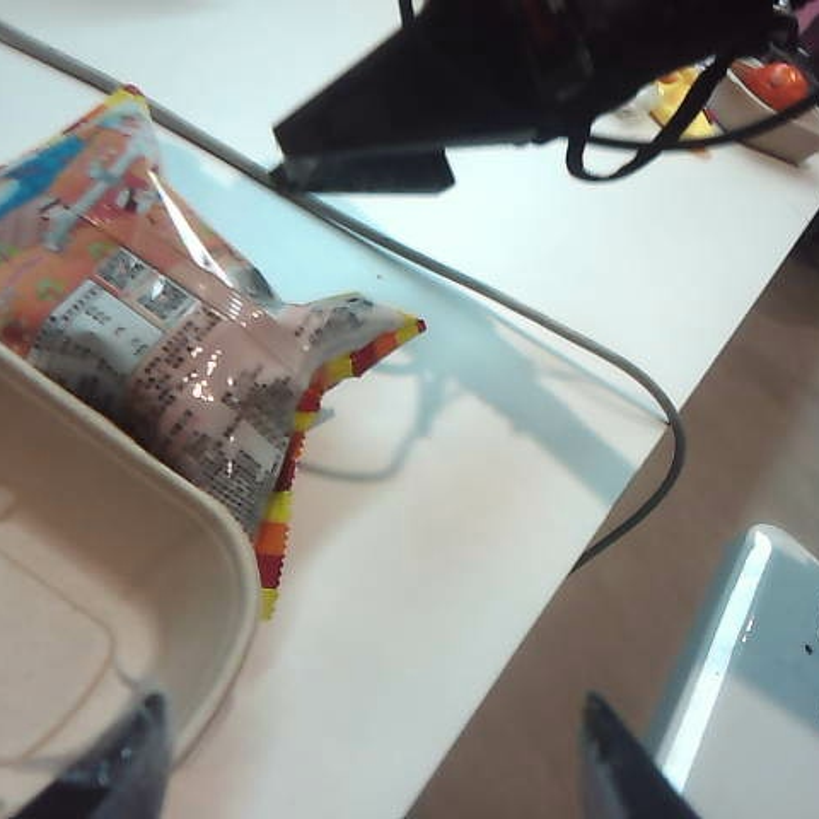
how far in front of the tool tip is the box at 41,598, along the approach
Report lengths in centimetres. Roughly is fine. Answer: 12 cm
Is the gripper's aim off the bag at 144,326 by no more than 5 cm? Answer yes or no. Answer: No
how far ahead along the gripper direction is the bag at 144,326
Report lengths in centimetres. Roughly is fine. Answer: 16 cm
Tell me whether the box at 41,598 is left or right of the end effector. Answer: Left
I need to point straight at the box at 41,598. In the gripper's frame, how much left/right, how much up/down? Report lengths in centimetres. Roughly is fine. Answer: Left: 12 cm and down: 9 cm
